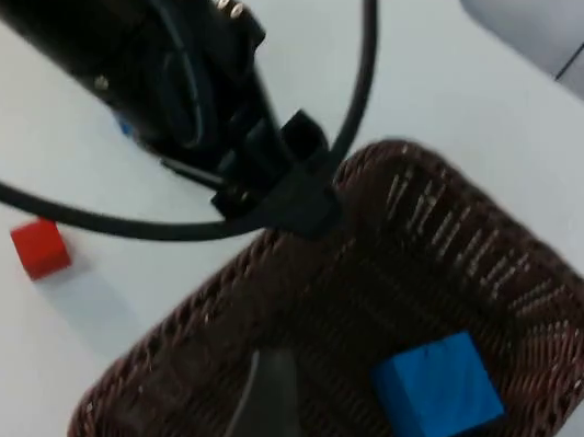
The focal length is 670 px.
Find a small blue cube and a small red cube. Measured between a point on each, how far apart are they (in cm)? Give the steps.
Small blue cube: pixel (436, 392), depth ~ 37.5 cm
Small red cube: pixel (39, 244), depth ~ 44.0 cm
Difference in the image plane ~ 25.3 cm
Depth difference = 44.0 - 37.5 = 6.5 cm
Straight-line distance = sqrt(difference in the image plane**2 + depth difference**2) = sqrt(25.3**2 + 6.5**2) = 26.1 cm
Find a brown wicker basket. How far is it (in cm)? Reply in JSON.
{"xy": [426, 263], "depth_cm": 46.7}
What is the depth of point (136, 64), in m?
0.250
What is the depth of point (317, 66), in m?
0.556
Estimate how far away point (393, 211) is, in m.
0.469
